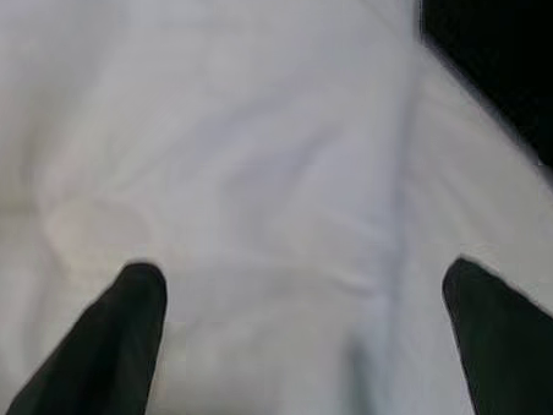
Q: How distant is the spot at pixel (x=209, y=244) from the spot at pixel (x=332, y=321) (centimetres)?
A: Around 6.0 cm, point to point.
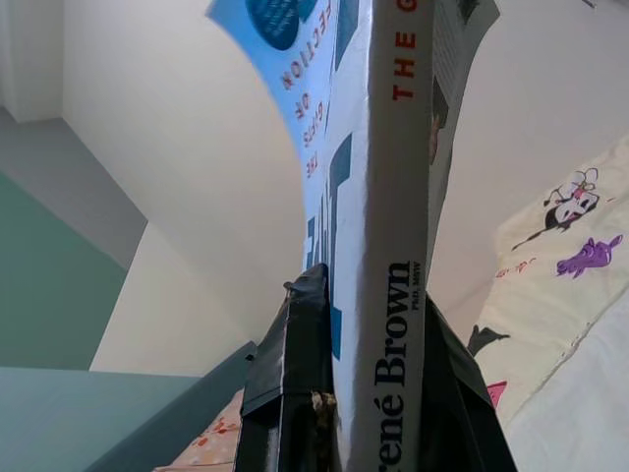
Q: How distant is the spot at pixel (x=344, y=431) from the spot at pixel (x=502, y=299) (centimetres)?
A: Around 73.6 cm, point to point.
